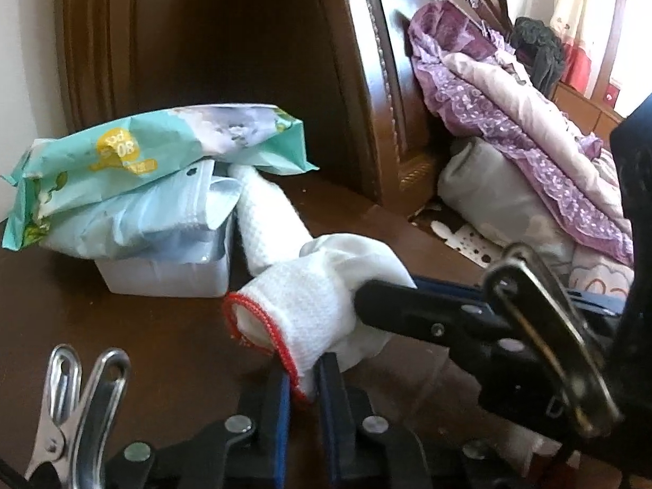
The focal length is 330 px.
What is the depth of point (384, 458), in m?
0.067
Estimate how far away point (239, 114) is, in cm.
16.1
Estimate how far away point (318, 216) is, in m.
0.239
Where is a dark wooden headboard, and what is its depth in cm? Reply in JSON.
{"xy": [303, 26], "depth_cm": 21.2}
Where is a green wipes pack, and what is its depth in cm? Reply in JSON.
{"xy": [100, 163], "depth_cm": 12.8}
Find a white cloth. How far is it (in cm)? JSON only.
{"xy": [297, 311], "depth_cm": 11.8}
